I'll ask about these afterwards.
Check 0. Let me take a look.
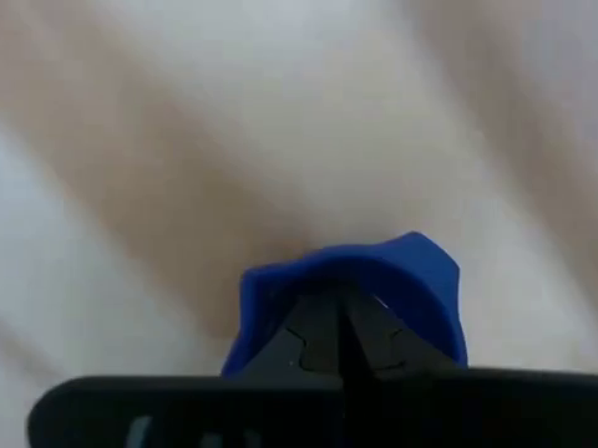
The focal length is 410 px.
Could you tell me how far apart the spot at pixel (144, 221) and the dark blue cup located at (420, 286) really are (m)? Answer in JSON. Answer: {"value_m": 0.070}
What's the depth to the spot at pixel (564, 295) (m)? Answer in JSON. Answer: {"value_m": 0.113}
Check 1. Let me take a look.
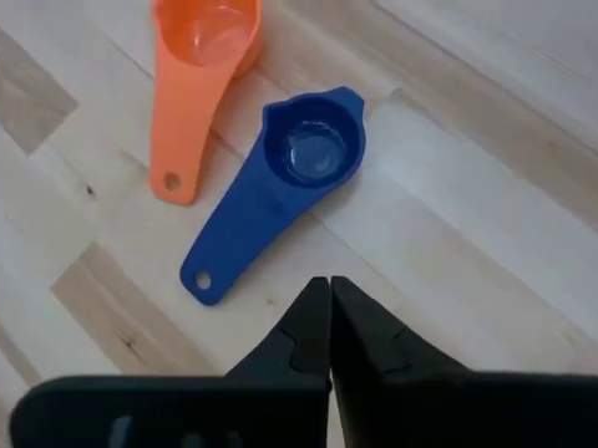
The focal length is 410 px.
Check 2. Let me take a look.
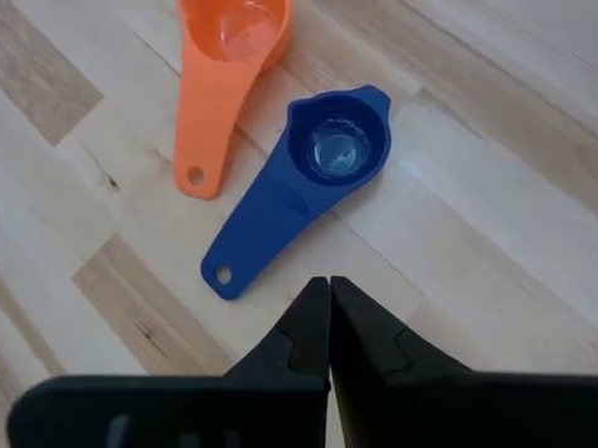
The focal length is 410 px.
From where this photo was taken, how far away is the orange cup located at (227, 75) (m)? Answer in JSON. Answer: {"value_m": 0.210}
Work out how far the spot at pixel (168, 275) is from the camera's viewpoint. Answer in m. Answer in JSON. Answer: {"value_m": 0.225}
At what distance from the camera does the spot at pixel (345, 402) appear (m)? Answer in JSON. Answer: {"value_m": 0.082}
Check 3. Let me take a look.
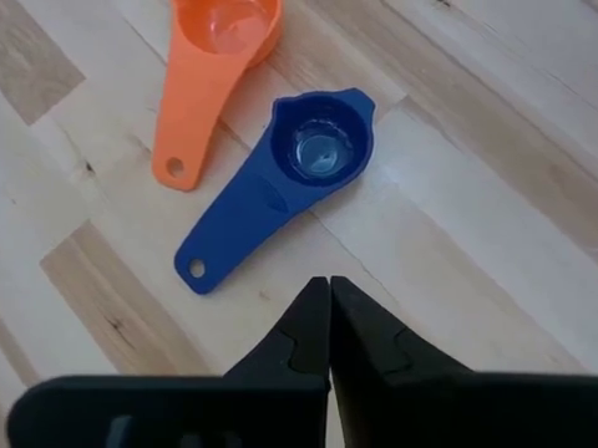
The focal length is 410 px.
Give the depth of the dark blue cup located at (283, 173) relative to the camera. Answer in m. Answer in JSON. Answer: {"value_m": 0.204}
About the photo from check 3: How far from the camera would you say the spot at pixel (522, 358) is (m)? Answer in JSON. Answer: {"value_m": 0.199}
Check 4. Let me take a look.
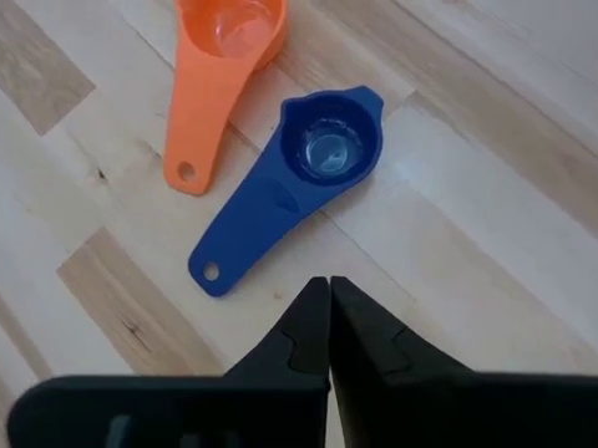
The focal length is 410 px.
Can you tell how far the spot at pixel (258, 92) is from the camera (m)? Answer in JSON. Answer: {"value_m": 0.238}
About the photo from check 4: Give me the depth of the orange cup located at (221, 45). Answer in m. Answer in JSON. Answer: {"value_m": 0.221}
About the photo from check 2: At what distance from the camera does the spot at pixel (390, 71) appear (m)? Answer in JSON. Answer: {"value_m": 0.232}
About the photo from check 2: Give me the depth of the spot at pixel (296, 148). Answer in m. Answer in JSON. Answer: {"value_m": 0.214}
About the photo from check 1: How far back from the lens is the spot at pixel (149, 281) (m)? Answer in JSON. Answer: {"value_m": 0.224}
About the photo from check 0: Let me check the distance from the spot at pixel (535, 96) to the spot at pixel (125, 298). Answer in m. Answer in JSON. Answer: {"value_m": 0.112}
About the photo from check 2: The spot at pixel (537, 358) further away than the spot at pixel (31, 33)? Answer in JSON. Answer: {"value": false}
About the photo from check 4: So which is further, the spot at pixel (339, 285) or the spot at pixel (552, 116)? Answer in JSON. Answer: {"value": "spot at pixel (552, 116)"}
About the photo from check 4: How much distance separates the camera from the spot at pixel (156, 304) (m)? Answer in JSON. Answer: {"value_m": 0.219}
